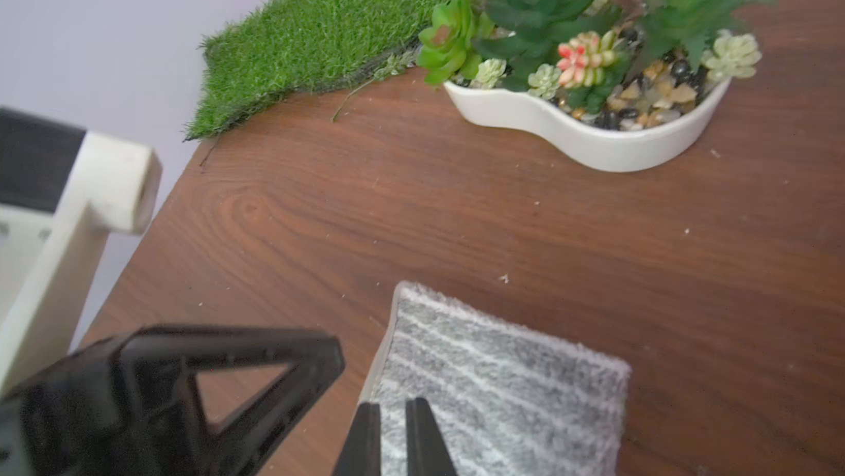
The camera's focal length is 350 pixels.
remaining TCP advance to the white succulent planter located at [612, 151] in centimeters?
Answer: The white succulent planter located at [612, 151]: 11.1 cm.
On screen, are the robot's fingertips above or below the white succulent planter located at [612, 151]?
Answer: In the picture, the robot's fingertips are below the white succulent planter located at [612, 151].
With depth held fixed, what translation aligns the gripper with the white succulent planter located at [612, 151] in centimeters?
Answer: Correction is 11.9 cm right and 3.9 cm up.
